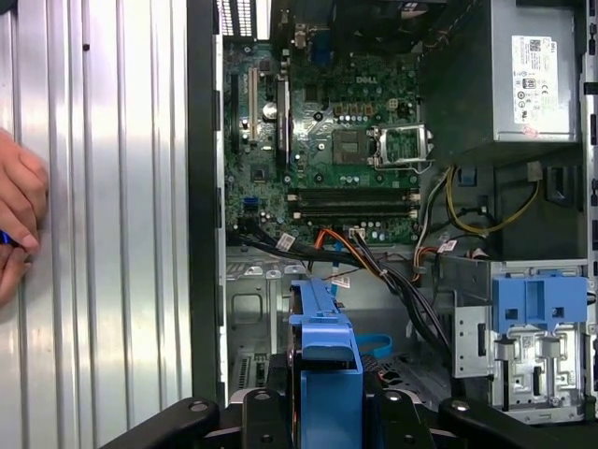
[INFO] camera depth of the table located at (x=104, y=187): 44.6 centimetres
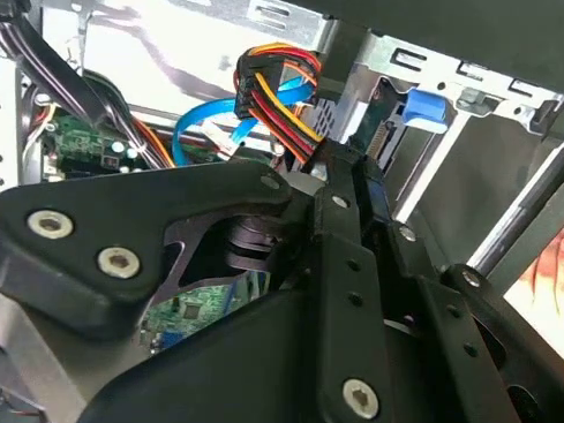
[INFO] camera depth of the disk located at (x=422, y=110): 16.8 centimetres
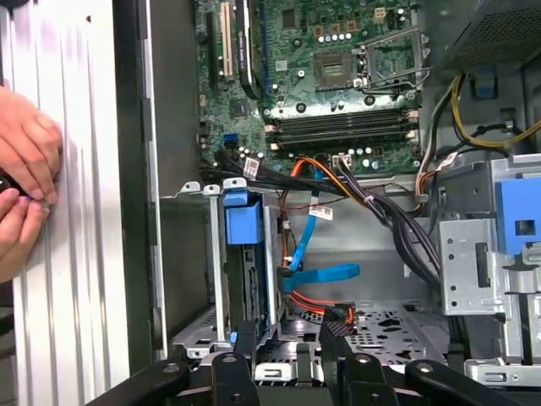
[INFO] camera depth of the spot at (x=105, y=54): 44.5 centimetres
